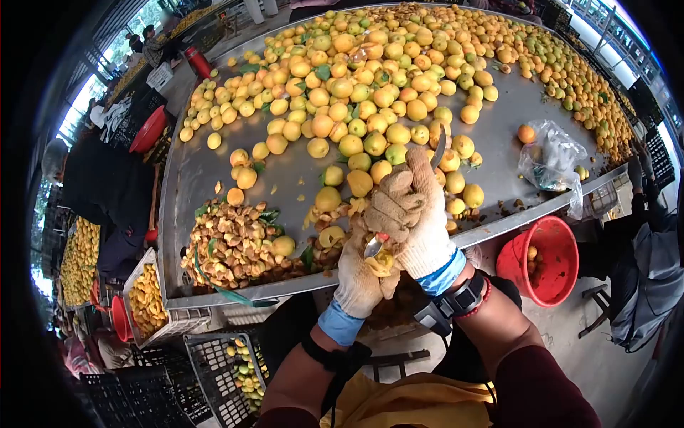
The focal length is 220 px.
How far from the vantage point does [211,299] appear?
1.192 ft

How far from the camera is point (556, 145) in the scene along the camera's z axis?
37.3cm

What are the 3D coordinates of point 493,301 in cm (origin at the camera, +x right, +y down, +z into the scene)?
(16.9, 10.6, 23.1)

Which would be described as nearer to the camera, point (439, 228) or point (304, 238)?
point (439, 228)

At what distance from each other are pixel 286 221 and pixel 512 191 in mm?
526

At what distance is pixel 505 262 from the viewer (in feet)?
2.269

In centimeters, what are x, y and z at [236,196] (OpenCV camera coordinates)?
(-29.9, -5.3, 46.4)

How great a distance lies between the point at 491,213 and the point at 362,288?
327 mm

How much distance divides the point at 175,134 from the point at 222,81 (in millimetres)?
327

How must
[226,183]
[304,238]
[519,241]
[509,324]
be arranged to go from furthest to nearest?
[519,241], [226,183], [304,238], [509,324]

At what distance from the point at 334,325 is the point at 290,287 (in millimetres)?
127

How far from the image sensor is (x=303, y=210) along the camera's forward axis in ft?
1.500

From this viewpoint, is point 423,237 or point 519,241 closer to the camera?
point 423,237

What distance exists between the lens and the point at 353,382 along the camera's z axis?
13.50 inches

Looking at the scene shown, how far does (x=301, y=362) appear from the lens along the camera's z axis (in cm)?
25.0

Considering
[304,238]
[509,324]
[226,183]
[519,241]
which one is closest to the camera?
[509,324]

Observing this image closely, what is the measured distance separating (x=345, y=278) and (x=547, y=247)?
0.882 m

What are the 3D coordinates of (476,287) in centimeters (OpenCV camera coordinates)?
(14.0, 8.4, 23.2)

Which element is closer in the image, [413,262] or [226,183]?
[413,262]

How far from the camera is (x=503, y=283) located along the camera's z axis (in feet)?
1.062

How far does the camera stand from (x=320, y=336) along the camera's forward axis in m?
0.270

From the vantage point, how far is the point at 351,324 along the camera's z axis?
0.273m

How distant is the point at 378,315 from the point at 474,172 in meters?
0.475
